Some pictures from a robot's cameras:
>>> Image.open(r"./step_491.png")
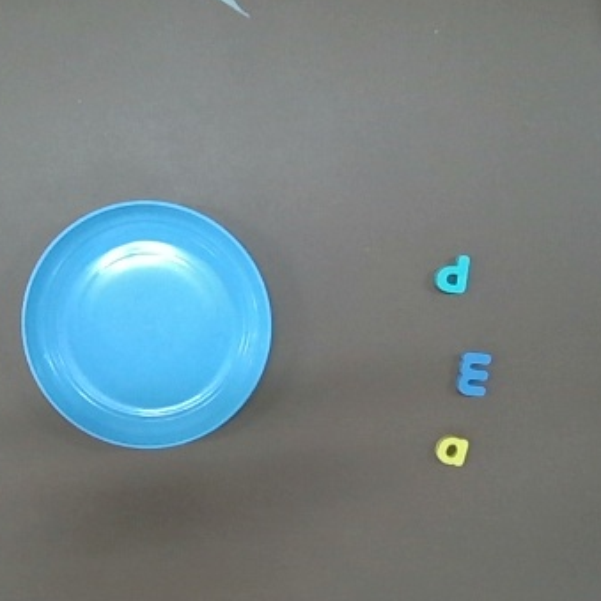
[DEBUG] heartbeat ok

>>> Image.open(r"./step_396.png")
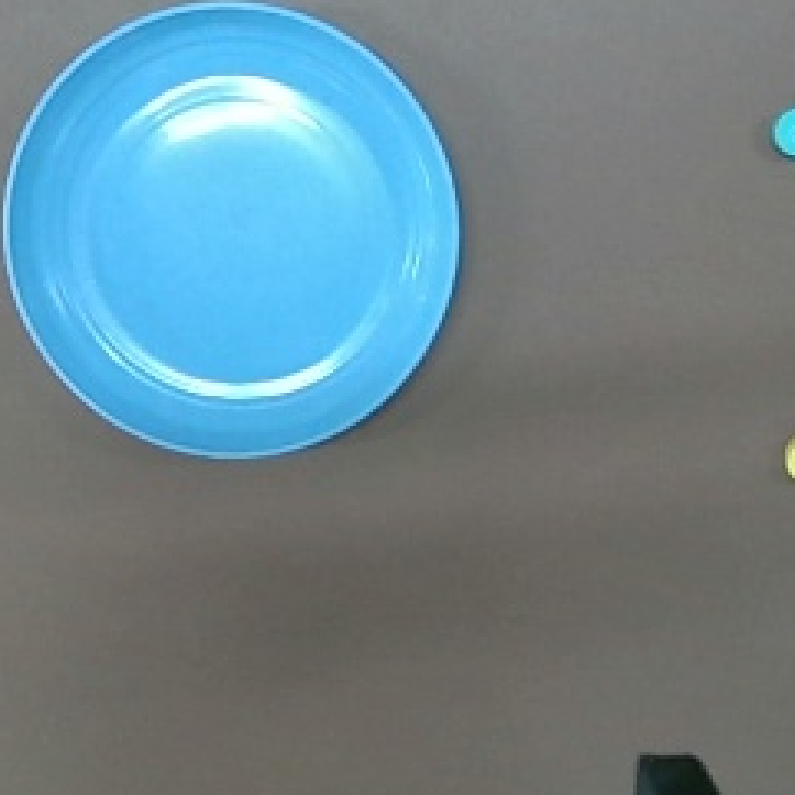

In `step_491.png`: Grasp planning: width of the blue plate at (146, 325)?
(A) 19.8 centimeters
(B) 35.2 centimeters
A
